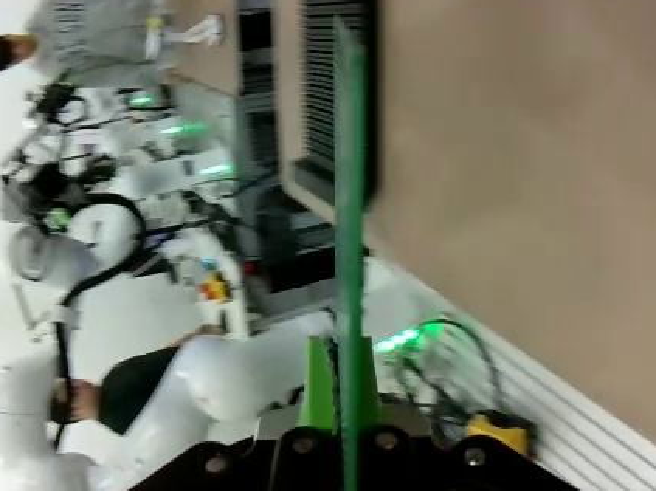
Which has the larger depth value, the spot at pixel column 532, row 307 or the spot at pixel column 604, row 490?
A) the spot at pixel column 604, row 490
B) the spot at pixel column 532, row 307
A)
Please compute the straight-line distance between the spot at pixel column 31, row 47 and the spot at pixel column 158, row 296.
A) 2.9 m
B) 1.5 m
A)
Can you tell if the spot at pixel column 87, row 62 is more than 6 m away from the camera?
A) Yes
B) No
B)
